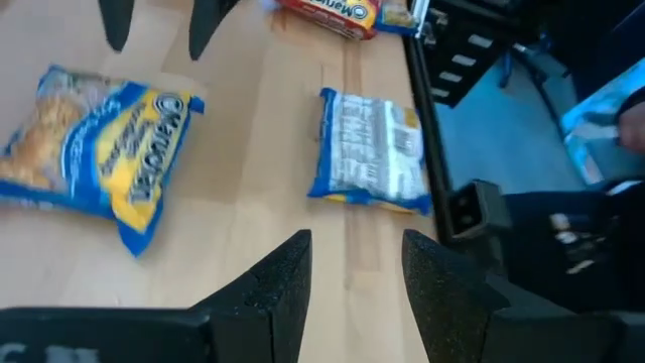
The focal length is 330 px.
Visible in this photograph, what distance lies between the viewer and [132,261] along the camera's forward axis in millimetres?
222

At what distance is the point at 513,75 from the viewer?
7.573 feet

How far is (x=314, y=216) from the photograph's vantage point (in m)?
0.283

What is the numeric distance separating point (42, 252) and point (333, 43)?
36.6 centimetres

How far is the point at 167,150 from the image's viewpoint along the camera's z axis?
238mm

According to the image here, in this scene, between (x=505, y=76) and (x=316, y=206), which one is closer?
(x=316, y=206)

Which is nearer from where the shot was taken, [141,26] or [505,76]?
[141,26]

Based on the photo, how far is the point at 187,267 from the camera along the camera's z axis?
230mm

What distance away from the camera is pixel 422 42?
61.3 centimetres

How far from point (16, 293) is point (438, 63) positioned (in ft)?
2.223

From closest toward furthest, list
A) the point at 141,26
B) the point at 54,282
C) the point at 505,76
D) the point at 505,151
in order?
the point at 54,282 < the point at 141,26 < the point at 505,151 < the point at 505,76

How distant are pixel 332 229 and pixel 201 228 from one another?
4.17 inches

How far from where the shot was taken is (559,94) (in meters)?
2.336

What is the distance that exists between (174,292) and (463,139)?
1.732m

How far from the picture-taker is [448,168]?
1.170ft

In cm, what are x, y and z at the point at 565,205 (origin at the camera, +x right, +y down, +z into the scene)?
(51.5, 4.3, 69.2)

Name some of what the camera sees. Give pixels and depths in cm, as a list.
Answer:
- blue-white packet (368, 152): 30.0 cm

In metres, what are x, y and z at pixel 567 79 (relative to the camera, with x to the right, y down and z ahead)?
(1.859, -0.811, 2.474)
